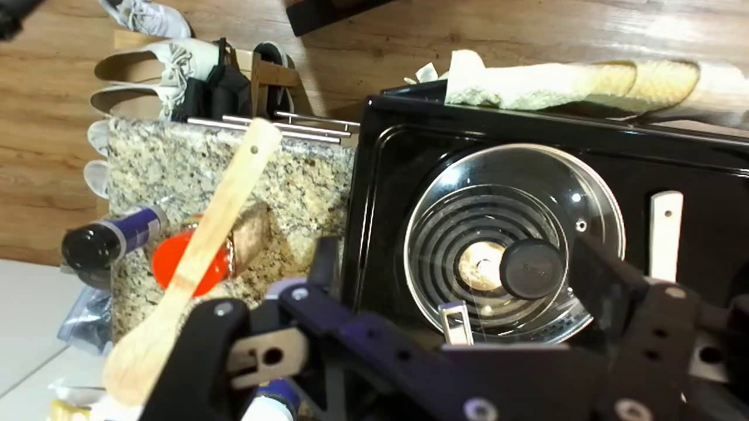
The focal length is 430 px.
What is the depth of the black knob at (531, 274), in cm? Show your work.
True size ≈ 5.2 cm
Opposite edges: (529, 239), (534, 300)
Size in the image = sqrt((534 - 529)^2 + (300 - 239)^2) = 61 px
Depth = focal length * true size / size in the image = 430 * 5.2 / 61 = 36.7 cm
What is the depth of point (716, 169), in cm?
41.1
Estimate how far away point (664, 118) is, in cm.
48.4
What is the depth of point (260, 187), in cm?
49.0
